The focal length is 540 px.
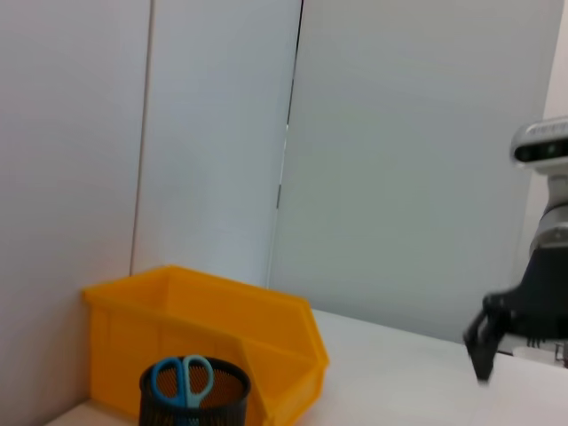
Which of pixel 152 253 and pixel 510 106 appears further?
pixel 510 106

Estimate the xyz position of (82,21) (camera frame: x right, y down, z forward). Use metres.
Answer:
(-0.165, -0.164, 0.463)

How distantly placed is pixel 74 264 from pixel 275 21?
0.466 m

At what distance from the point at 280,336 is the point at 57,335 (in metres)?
0.221

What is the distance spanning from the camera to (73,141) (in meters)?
0.481

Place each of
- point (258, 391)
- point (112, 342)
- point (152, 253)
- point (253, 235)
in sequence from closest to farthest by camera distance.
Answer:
point (258, 391) < point (112, 342) < point (152, 253) < point (253, 235)

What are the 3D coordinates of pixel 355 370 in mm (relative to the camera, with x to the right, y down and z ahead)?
(100, 200, 698)

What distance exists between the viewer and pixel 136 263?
0.605 metres

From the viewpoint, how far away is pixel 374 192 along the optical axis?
0.891 meters

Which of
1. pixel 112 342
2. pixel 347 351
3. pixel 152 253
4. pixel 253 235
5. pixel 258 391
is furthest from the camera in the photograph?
pixel 253 235

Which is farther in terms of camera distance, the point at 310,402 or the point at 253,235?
the point at 253,235

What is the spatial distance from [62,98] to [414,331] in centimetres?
67.2

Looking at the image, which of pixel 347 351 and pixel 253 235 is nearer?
pixel 347 351

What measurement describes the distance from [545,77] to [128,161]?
0.605 meters

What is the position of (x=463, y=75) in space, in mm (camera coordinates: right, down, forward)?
(277, -207, 812)

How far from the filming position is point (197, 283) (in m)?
0.624

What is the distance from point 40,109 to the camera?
17.44 inches

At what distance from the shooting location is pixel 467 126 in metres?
0.827

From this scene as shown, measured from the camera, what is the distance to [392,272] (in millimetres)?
904

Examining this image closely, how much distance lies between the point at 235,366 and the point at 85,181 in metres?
0.223

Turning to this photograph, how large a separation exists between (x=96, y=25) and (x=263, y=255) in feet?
1.755

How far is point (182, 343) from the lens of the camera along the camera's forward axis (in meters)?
0.484

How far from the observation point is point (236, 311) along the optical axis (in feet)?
1.976
